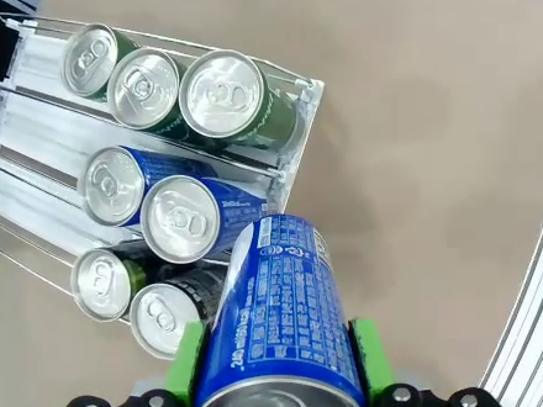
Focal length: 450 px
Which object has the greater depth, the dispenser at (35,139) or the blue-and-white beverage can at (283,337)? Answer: dispenser
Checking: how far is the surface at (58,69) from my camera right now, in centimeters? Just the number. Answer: 44.2
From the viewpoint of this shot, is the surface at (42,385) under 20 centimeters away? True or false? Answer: false
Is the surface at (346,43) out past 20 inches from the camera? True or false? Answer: false
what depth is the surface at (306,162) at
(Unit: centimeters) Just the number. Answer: 38.3
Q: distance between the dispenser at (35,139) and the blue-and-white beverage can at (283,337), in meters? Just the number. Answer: 0.446
